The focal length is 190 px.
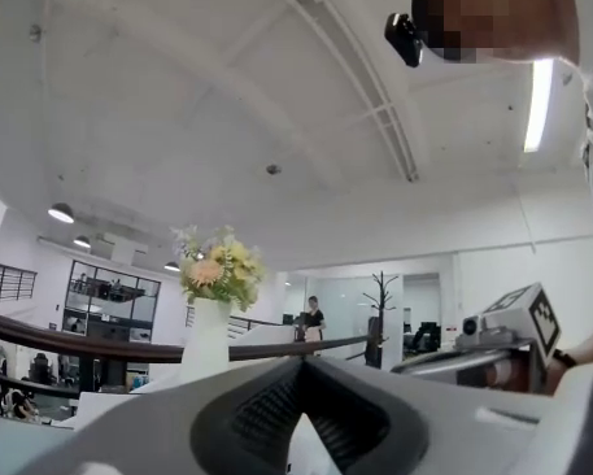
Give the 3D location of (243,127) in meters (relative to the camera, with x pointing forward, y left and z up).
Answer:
(2.544, 0.732, 1.545)

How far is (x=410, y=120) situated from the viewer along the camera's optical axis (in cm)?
197.1

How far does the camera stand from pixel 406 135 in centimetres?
216.4

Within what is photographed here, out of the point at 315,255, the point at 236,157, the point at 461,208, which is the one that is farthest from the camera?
the point at 315,255

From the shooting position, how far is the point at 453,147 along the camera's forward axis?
2.182 metres

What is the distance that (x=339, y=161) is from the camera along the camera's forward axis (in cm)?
298.6

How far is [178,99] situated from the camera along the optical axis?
81.34 inches

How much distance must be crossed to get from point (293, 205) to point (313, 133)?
180.2cm

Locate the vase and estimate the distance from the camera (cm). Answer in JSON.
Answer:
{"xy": [205, 339], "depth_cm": 28.8}

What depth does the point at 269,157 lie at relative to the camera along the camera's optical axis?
3030 millimetres

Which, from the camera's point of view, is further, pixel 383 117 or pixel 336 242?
pixel 336 242

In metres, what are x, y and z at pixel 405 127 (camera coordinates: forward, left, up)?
(2.073, -1.304, 1.363)

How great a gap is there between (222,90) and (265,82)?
1.729ft

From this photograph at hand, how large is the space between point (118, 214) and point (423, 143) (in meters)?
6.401

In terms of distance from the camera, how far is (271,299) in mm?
4317

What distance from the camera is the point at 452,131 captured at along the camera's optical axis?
1985 millimetres

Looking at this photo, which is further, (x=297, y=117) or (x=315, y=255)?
(x=315, y=255)

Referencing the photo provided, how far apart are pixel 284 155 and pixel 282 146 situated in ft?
0.462
